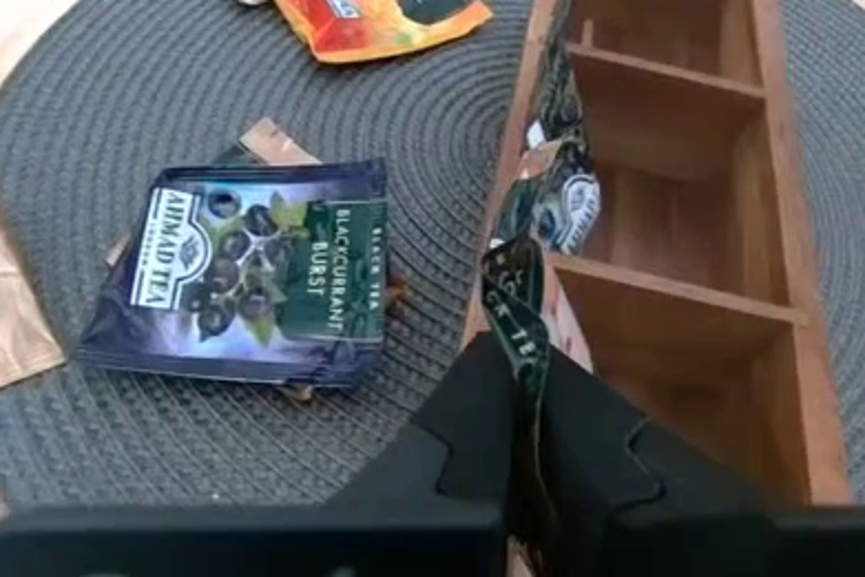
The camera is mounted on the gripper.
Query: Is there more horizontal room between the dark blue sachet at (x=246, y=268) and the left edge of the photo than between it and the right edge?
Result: no
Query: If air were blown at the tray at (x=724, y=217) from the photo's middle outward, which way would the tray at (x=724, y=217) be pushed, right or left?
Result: right
